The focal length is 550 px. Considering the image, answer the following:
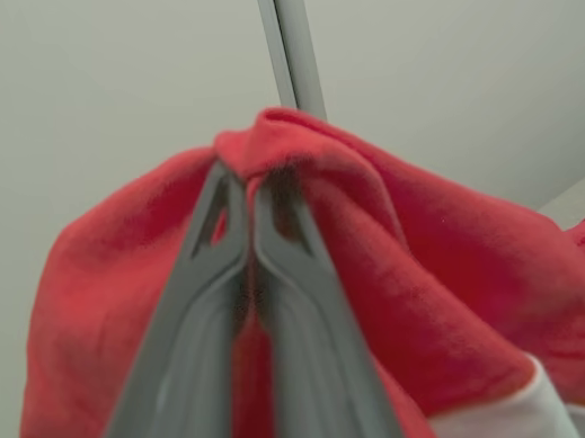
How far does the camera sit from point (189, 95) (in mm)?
671

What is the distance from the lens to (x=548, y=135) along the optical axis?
1.184m

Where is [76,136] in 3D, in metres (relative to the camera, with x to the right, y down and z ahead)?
(-0.240, -0.091, 0.597)

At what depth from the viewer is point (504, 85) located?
105.9 centimetres

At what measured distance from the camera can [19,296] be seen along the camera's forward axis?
59.7cm

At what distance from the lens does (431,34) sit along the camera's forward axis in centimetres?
91.1

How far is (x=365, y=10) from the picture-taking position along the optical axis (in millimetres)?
815

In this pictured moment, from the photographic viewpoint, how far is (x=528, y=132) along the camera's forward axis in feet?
3.724

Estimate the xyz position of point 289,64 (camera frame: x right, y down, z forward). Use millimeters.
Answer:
(-3, -220, 766)

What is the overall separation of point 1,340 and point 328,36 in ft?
1.874

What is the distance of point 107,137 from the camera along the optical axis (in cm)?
61.9

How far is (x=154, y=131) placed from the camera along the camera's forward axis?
0.653 m

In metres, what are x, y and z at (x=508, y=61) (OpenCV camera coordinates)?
(0.421, -0.306, 1.053)
